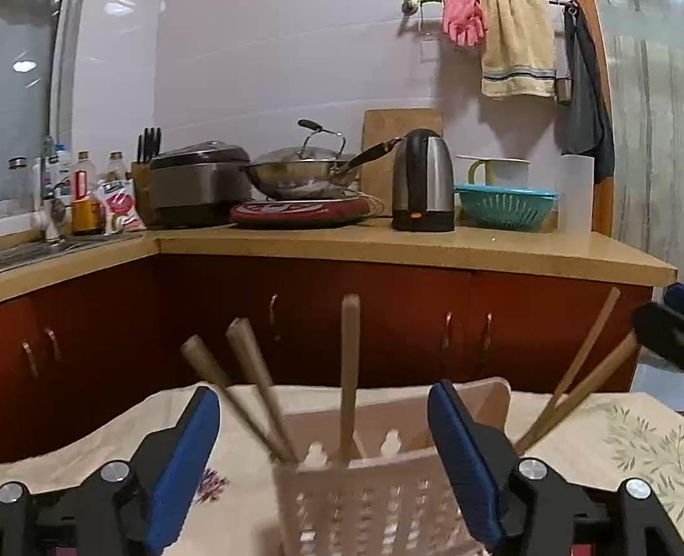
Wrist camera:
sensor-to-point (71, 161) distance - 102.4 cm
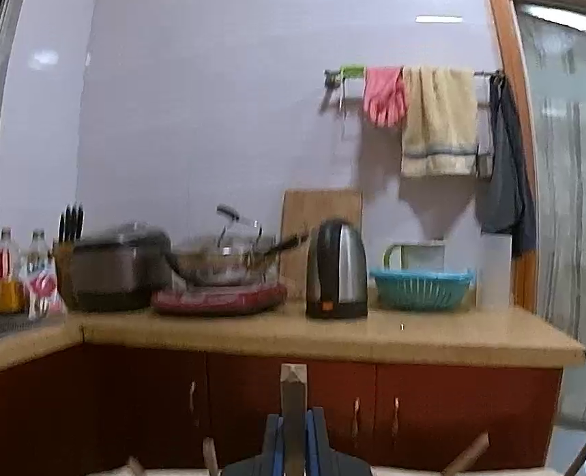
sensor-to-point (247, 299) distance - 100.5 cm
